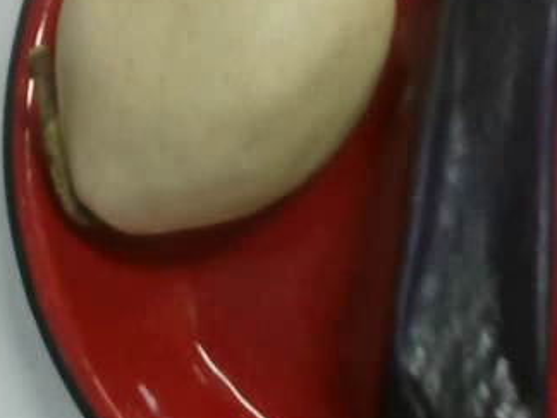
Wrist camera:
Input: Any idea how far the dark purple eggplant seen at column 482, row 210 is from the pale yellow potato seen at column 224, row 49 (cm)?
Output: about 6.9cm
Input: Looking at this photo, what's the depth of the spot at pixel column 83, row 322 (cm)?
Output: about 24.7cm
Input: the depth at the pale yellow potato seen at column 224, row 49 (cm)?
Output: about 22.3cm
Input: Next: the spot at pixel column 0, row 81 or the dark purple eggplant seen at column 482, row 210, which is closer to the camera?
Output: the dark purple eggplant seen at column 482, row 210
